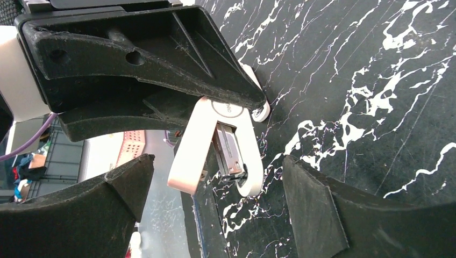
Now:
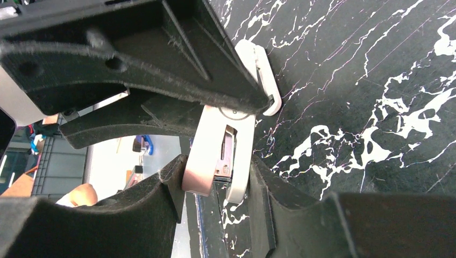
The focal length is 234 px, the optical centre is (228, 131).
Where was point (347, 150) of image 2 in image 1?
[329, 137]
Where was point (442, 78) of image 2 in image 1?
[392, 65]
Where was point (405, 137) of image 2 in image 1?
[373, 115]
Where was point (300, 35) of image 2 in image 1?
[280, 51]
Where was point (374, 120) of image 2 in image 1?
[348, 107]
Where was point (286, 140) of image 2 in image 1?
[277, 140]
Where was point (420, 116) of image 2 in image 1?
[381, 97]
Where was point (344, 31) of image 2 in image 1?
[316, 43]
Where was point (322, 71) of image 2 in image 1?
[302, 77]
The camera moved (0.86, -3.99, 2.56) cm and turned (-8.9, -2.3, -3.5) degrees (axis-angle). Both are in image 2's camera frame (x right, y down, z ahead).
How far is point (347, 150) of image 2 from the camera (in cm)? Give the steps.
Match in image 1: (329, 137)
Lens distortion: small
With the camera's turn undone = (329, 137) rotated by (8.9, 2.3, 3.5) degrees = (342, 107)
Shift in y = 107 - 150 = -43 px
Pixels from centre = 107 - 131 = -24 px
Depth = (focal length * move down - pixels from centre * move ahead) / shift = (234 * (-3.99) - (-24) * 2.56) / (-43) = (-933.66 - (-61.44)) / (-43) = -872.22 / (-43) = 20.3 cm
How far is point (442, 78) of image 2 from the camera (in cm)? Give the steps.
Match in image 1: (392, 65)
Lens distortion: small
With the camera's turn undone = (392, 65) rotated by (8.9, 2.3, 3.5) degrees = (422, 32)
Shift in y = 32 - 78 = -46 px
Pixels from centre = 32 - 131 = -99 px
Depth = (focal length * move down - pixels from centre * move ahead) / shift = (234 * (-3.99) - (-99) * 2.56) / (-46) = (-933.66 - (-253.44)) / (-46) = -680.22 / (-46) = 14.8 cm
